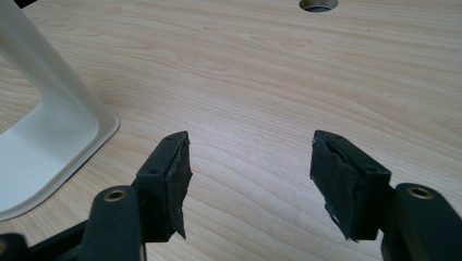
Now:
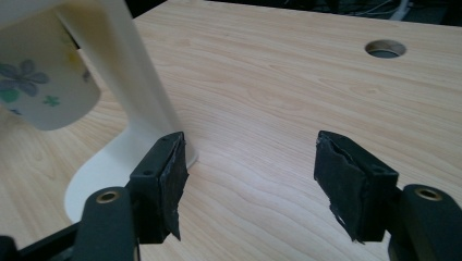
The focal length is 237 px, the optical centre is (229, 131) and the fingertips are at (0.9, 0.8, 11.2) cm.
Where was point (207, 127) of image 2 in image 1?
[132, 96]
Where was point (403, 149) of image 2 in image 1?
[326, 98]
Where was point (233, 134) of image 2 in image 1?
[158, 99]
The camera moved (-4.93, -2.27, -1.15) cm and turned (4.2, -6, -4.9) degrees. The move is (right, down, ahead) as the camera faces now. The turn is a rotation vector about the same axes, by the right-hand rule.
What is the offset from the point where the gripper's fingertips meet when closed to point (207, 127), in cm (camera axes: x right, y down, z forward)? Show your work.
In image 1: (132, 96)
Lens distortion: small
Without the rotation = (132, 96) rotated by (-4.2, 6, 4.9) degrees = (163, 108)
Parallax in x = 163 − 207 = -44 px
Pixels from centre = 163 − 229 = -66 px
Depth = (focal length × move right − pixels from centre × move ahead) ÷ parallax = (237 × (-4.93) − (-66) × (-1.15)) ÷ (-44) = (-1168.41 − 75.9) ÷ (-44) = -1244.31 ÷ (-44) = 28.3 cm
Right of the camera = (x − centre x) × depth ÷ focal length = (207 − 229) × 28.3 ÷ 237 = -2.6 cm
Down from the camera = (y − centre y) × depth ÷ focal length = (127 − 131) × 28.3 ÷ 237 = -0.5 cm
Offset = (right, down, depth) − fingertips = (-2.6, -0.5, 28.3) − (0.9, 0.8, 11.2) = (-3.5, -1.3, 17.1) cm
Would closing now pinch that exact spot? no
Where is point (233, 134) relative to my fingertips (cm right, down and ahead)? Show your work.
In image 1: (158, 99)
Lens distortion: small
Without the rotation = (158, 99) rotated by (-4.2, 6, 4.9) degrees = (187, 112)
Parallax in x = 187 − 233 = -46 px
Pixels from centre = 187 − 229 = -42 px
Depth = (focal length × move right − pixels from centre × move ahead) ÷ parallax = (237 × (-4.93) − (-42) × (-1.15)) ÷ (-46) = (-1168.41 − 48.3) ÷ (-46) = -1216.71 ÷ (-46) = 26.5 cm
Right of the camera = (x − centre x) × depth ÷ focal length = (233 − 229) × 26.5 ÷ 237 = 0.4 cm
Down from the camera = (y − centre y) × depth ÷ focal length = (134 − 131) × 26.5 ÷ 237 = 0.3 cm
Offset = (right, down, depth) − fingertips = (0.4, 0.3, 26.5) − (0.9, 0.8, 11.2) = (-0.5, -0.5, 15.3) cm
Would closing now pinch that exact spot? no
